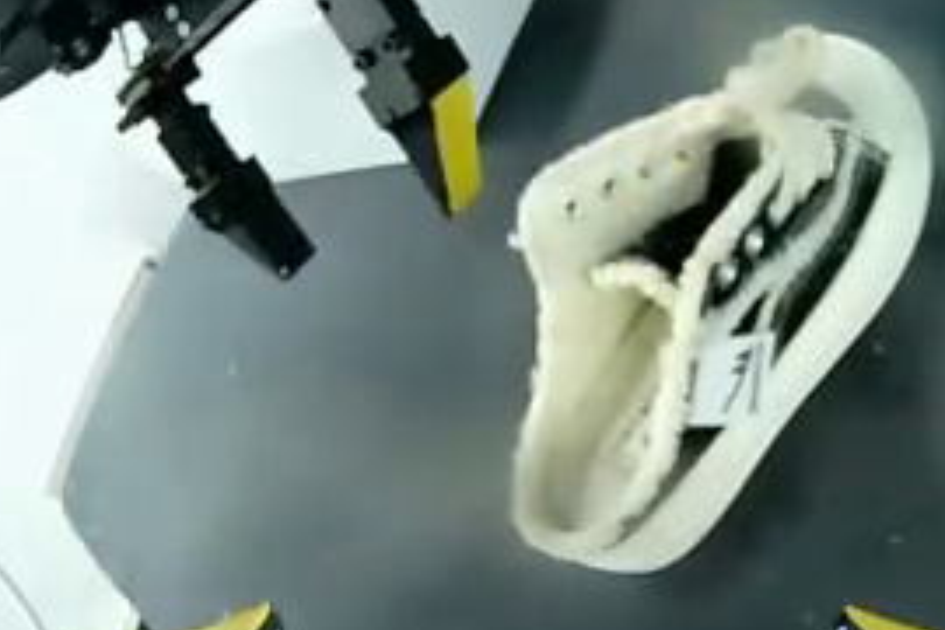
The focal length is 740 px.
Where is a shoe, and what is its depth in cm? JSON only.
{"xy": [712, 250], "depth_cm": 23.4}
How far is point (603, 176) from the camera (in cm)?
28.3
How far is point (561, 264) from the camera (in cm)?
28.9
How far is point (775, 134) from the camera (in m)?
0.253
